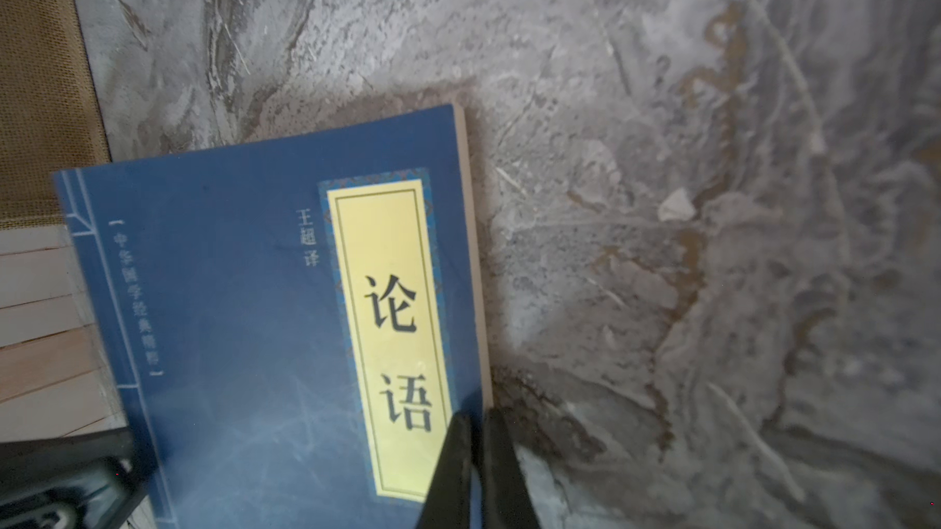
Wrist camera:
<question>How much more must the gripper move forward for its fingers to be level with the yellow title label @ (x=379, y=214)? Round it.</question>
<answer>2 cm</answer>
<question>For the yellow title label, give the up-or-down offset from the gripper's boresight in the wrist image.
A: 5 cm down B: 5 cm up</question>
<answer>B</answer>
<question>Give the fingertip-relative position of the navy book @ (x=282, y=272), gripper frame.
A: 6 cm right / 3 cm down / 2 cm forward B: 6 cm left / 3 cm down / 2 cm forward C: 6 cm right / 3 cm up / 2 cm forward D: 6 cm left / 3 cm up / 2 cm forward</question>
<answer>D</answer>
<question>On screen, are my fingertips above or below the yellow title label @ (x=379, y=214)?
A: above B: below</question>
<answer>B</answer>
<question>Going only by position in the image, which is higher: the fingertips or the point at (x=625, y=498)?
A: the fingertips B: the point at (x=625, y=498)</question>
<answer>A</answer>
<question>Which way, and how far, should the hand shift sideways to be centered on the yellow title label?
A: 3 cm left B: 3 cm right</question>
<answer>A</answer>
